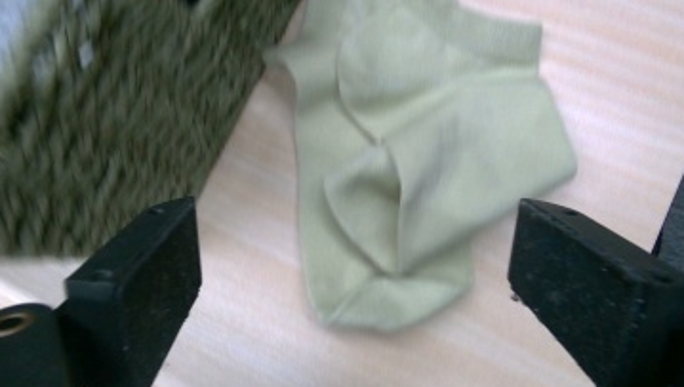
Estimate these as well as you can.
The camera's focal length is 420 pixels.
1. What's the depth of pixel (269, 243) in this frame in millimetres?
About 195 mm.
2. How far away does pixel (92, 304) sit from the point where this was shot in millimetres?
About 59 mm.
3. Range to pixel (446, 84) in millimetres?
About 197 mm.
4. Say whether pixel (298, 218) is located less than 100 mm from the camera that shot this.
No.
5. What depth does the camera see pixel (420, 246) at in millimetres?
About 189 mm.
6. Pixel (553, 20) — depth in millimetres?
About 198 mm.
